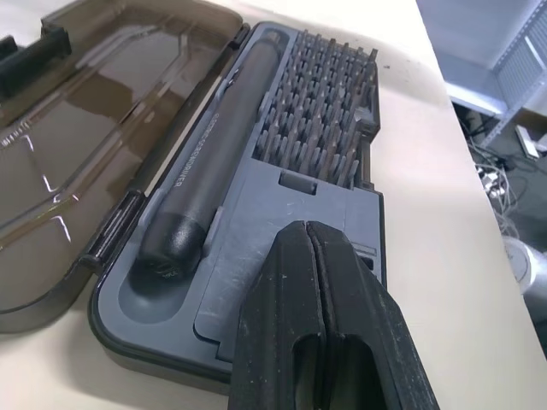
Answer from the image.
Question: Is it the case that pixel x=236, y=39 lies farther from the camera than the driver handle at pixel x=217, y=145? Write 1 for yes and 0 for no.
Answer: 1

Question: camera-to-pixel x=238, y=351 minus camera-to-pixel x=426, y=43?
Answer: -24.5 cm.

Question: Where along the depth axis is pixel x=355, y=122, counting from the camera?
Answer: 15.1 cm.

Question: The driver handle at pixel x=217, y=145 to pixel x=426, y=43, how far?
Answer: 26.9 cm.

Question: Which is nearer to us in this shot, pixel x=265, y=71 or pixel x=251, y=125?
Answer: Pixel x=251, y=125.

